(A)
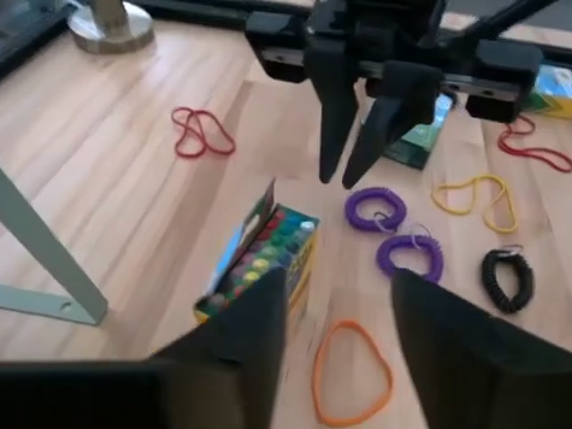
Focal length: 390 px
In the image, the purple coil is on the right.
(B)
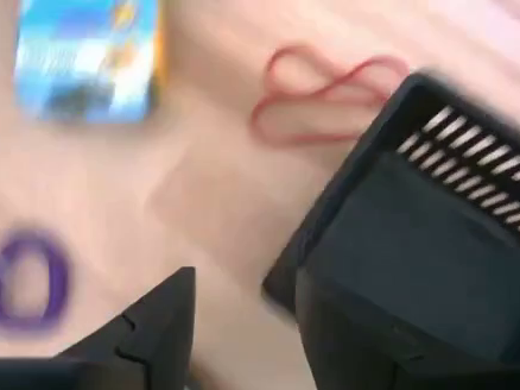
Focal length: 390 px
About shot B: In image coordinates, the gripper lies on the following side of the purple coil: right.
